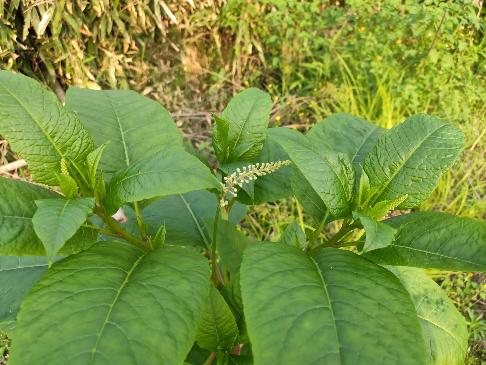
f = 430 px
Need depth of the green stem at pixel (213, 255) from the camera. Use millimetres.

It's about 496 mm away.

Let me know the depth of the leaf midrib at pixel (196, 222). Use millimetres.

The camera is 608 mm from the leaf midrib at pixel (196, 222).

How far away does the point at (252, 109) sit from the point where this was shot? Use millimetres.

507 mm or so.

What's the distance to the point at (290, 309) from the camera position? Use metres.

It's 0.345 m away.

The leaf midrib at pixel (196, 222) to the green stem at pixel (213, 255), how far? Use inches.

They're about 4.7 in apart.

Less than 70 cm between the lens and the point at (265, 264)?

yes

